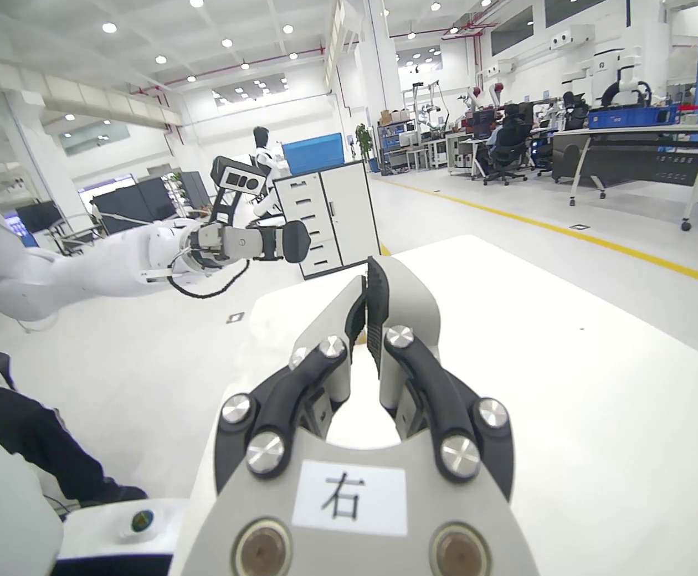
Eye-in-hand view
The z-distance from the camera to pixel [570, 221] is 2.02 m.
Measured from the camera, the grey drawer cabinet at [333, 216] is 2.15 m away.
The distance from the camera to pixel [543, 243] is 1.85 m.
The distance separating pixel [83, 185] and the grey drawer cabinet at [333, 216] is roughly 6.22 m.
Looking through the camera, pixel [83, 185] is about 4.99 m away.
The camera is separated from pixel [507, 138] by 3.37 m.
